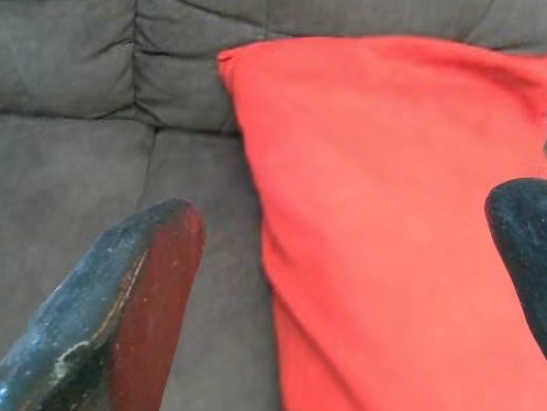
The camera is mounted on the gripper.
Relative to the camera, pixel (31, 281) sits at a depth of 36.1 centimetres.
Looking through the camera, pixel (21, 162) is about 44.8 centimetres away.
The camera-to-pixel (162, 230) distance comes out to 7.6 centimetres.
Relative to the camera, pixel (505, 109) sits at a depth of 49.2 centimetres.
